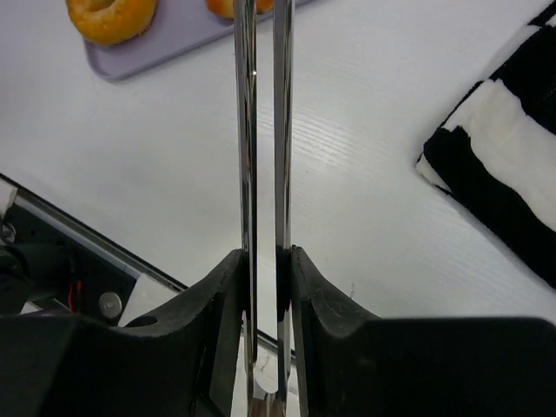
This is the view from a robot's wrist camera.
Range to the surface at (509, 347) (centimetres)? Roughly 3.2 cm.
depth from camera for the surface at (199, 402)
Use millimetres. Maybe 71 mm.
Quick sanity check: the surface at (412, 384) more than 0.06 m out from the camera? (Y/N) N
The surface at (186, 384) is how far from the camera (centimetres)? About 6.1 cm from the camera.
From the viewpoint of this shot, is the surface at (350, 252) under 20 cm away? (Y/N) N
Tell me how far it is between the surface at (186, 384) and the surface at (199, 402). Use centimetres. roughly 1.4 cm
